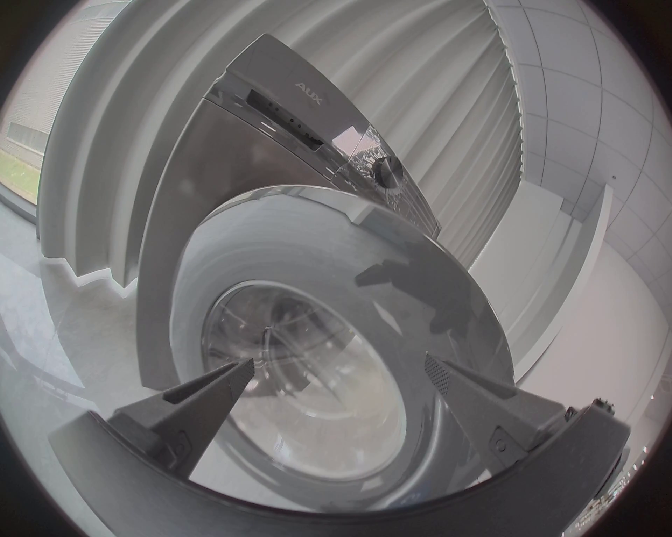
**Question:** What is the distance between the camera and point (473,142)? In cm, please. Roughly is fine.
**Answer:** 85 cm

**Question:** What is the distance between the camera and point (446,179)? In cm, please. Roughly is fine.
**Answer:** 97 cm

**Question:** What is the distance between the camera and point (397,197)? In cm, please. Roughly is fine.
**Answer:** 34 cm

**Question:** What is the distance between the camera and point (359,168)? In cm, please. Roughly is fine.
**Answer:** 27 cm

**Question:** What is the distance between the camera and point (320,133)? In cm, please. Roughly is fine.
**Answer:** 21 cm

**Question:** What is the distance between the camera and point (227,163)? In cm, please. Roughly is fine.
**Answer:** 20 cm

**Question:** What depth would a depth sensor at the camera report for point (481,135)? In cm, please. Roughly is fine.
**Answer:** 83 cm

